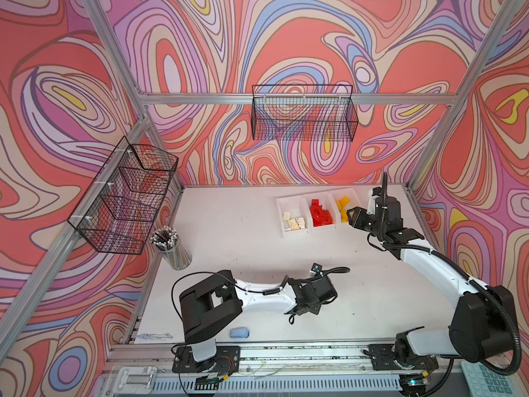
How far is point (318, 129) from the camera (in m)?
1.064
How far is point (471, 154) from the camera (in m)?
0.877
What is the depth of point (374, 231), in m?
0.721
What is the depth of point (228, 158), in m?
1.171
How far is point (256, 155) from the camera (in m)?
1.155
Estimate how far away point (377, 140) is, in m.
1.098
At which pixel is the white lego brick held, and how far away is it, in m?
(294, 225), 1.064 m
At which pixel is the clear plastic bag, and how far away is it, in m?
(165, 336), 0.783 m
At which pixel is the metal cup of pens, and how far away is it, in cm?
(165, 240), 85.2 cm
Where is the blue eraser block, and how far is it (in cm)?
(234, 333), 78.3 cm
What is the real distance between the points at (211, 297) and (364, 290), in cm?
61.2
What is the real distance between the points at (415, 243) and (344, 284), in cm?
41.2
